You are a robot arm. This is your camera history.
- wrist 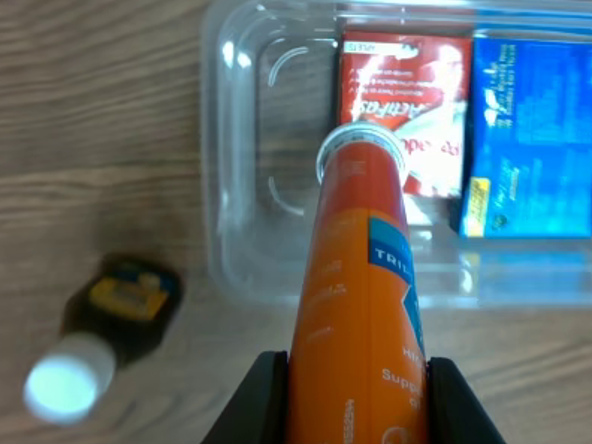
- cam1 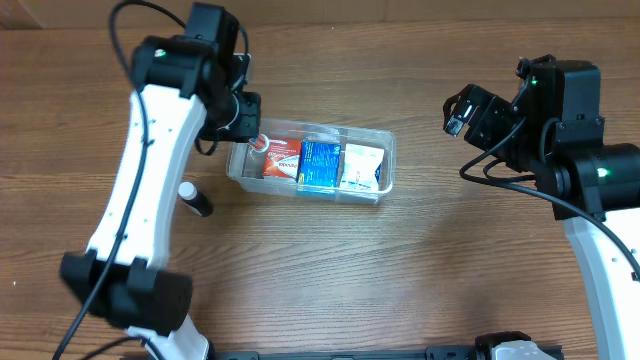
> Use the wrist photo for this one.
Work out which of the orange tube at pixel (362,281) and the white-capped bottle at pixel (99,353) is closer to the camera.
the orange tube
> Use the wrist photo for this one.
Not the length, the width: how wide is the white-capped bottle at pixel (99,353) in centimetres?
4.2 centimeters
